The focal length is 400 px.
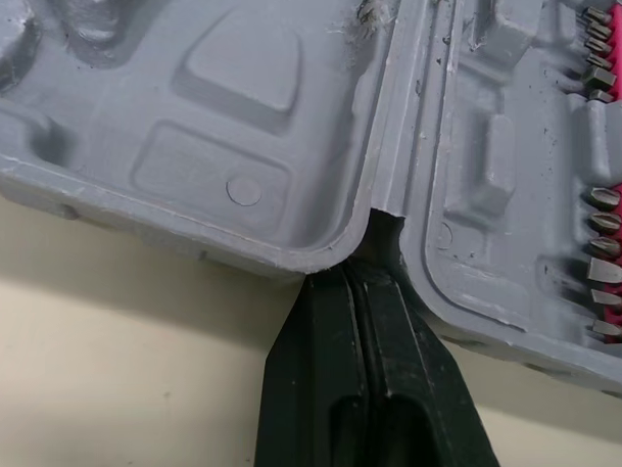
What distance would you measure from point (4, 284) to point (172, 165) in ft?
0.14

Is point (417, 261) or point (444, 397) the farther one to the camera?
point (417, 261)

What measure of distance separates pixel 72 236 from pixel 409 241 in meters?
0.07

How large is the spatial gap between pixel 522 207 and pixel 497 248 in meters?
0.02

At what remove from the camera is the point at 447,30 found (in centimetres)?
10.3

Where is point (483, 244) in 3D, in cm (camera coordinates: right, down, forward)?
(4.7, 0.3, 11.0)

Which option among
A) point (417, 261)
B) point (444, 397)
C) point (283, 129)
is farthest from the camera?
point (283, 129)

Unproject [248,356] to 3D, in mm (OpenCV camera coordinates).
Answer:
(-14, 28, 91)

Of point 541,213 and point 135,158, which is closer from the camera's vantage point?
point 135,158

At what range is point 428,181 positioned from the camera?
0.09 m

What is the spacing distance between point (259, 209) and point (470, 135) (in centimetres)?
6.7

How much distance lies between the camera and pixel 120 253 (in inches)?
3.50

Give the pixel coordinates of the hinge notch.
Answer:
[373, 226]

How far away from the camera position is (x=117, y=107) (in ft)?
0.29

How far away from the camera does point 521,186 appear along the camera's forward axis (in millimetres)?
120

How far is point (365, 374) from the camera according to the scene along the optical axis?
0.06 metres

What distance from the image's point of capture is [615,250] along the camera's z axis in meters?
0.11

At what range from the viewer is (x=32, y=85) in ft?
0.27
